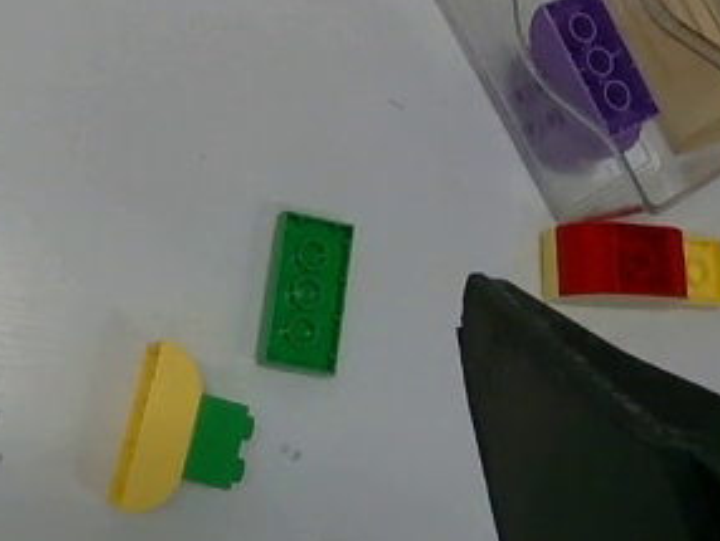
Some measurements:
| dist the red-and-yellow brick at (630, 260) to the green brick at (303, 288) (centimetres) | 14.5 |
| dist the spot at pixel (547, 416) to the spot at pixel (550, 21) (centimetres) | 33.3 |
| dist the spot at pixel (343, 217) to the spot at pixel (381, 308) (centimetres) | 4.2 |
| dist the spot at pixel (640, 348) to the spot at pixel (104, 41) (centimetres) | 28.3 |
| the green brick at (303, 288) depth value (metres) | 0.414 |
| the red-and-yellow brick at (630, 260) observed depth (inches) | 17.7 |
